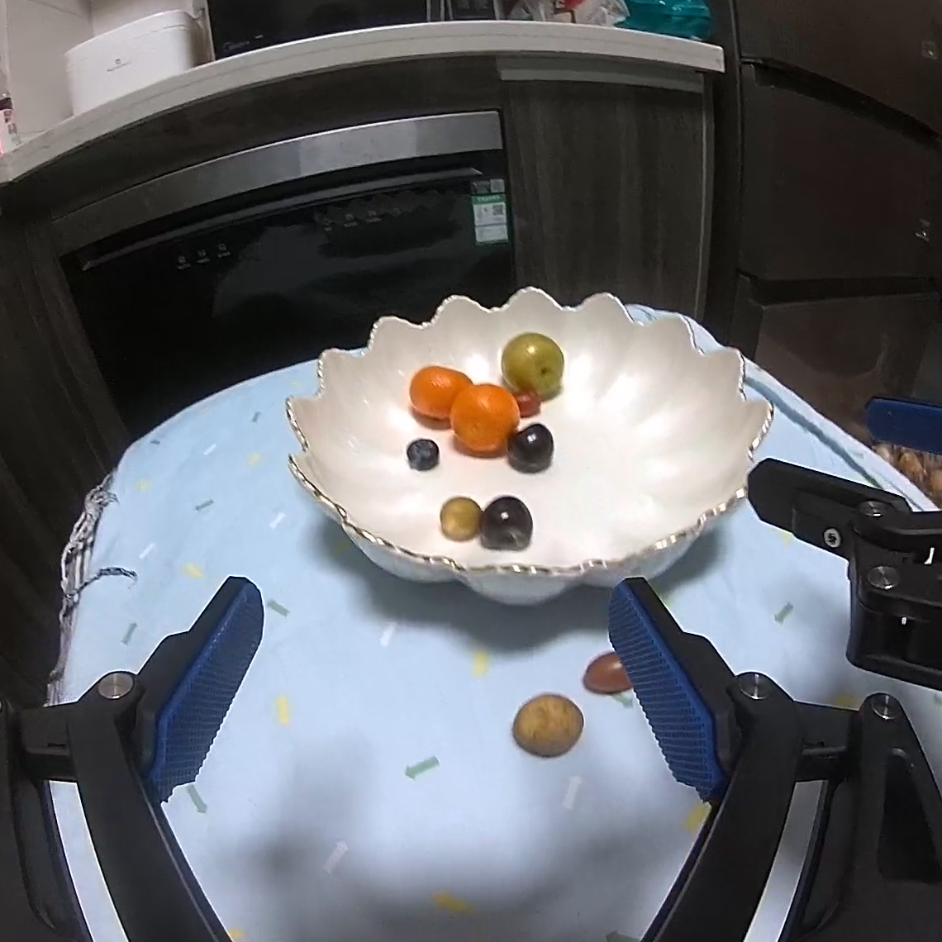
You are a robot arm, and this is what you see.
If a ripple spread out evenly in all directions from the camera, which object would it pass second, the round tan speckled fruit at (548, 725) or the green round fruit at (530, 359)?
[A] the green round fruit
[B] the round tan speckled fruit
[A] the green round fruit
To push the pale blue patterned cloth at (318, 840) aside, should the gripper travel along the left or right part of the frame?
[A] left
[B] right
[A] left
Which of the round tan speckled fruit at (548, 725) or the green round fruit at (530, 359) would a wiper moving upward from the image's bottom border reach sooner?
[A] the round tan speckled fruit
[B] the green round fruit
[A] the round tan speckled fruit
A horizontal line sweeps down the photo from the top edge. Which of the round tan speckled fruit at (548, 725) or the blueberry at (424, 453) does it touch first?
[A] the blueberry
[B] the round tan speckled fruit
[A] the blueberry
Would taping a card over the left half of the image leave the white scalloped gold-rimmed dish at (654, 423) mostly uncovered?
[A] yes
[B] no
[A] yes
